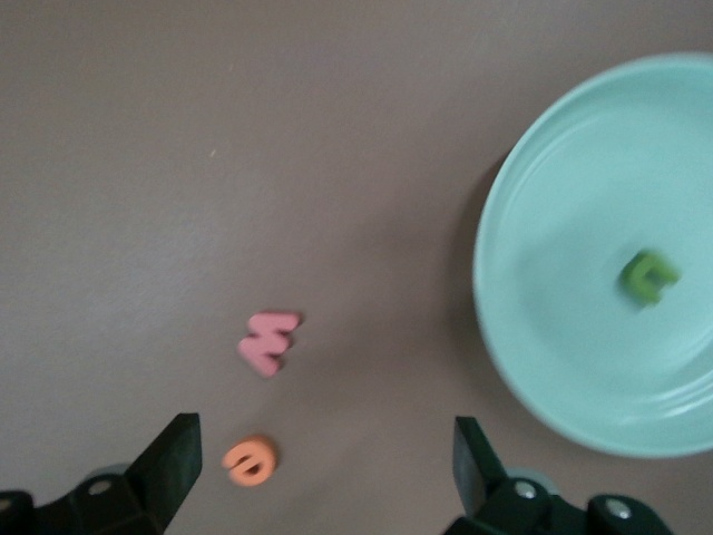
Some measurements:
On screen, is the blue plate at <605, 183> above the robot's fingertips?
Yes.

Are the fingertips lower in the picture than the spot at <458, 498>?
No.

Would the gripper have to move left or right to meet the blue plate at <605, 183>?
Right.

